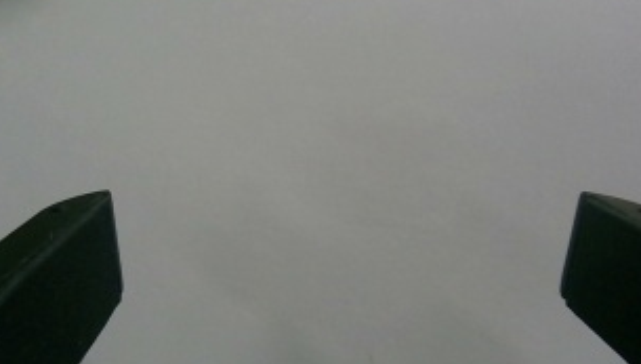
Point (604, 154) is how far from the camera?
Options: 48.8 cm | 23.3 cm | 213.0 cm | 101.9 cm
23.3 cm

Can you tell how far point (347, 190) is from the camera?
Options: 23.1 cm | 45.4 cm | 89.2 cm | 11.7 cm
23.1 cm

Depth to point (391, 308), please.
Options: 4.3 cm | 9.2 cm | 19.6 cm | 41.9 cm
19.6 cm

